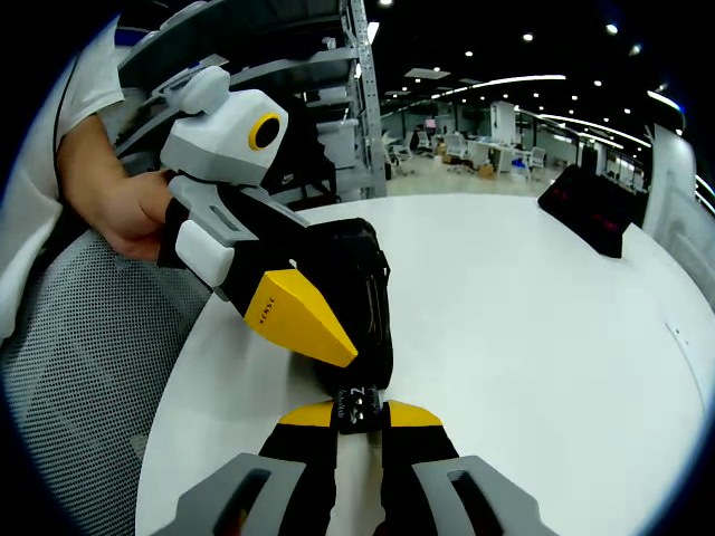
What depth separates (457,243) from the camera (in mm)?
274

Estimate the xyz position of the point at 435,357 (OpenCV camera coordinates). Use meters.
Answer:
(0.051, 0.051, 0.151)

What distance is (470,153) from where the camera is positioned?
3673 mm

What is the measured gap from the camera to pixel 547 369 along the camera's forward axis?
123mm

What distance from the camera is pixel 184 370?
0.15 m

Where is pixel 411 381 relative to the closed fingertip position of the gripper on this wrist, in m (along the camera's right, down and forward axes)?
(0.029, 0.001, 0.014)

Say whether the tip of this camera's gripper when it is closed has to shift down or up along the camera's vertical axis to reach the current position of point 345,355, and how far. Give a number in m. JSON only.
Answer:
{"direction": "up", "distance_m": 0.029}

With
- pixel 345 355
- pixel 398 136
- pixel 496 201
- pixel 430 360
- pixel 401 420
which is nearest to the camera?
pixel 401 420

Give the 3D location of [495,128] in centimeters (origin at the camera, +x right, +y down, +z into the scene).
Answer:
(317.2, -365.0, 400.9)

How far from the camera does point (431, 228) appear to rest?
31.5cm

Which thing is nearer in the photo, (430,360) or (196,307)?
(430,360)

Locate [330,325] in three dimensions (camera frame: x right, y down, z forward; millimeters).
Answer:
(-13, 18, 102)

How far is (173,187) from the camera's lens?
0.285 feet

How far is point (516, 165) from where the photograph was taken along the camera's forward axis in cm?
350.5

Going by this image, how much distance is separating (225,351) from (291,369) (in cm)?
6.7

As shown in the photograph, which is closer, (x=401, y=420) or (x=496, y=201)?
(x=401, y=420)

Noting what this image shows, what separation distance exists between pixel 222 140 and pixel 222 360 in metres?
0.16

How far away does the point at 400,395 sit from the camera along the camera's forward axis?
0.434 ft

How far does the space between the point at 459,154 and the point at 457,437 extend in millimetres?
5077

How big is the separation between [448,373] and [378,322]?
6.5cm

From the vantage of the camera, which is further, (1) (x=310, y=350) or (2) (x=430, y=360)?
(2) (x=430, y=360)

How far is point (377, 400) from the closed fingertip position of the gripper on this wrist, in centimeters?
0.8

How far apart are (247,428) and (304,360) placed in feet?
0.22

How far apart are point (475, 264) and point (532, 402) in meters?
0.16

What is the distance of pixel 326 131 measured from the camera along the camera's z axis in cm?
89.0

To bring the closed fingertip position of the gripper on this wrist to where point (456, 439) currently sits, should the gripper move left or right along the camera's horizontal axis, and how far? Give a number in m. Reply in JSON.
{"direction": "right", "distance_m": 0.049}

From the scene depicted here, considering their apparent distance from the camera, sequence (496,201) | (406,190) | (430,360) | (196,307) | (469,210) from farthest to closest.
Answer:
(406,190) > (496,201) > (469,210) > (196,307) > (430,360)
